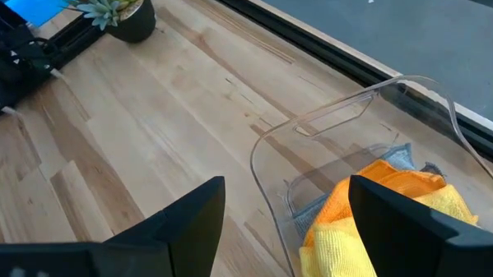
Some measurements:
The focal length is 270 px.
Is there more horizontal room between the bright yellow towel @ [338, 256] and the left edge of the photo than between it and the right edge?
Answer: yes
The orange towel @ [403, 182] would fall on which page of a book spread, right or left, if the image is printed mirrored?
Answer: left
